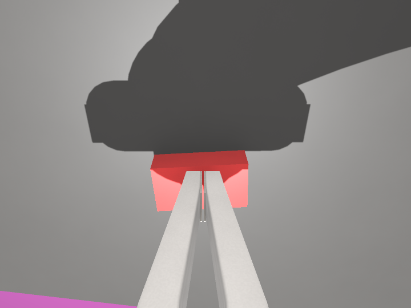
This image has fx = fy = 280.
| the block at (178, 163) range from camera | 17.6 cm. |
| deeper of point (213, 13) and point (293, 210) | Point (293, 210). |
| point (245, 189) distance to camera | 18.2 cm. |
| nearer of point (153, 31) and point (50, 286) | Point (153, 31). |
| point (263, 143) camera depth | 18.6 cm. |
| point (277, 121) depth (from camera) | 17.8 cm. |
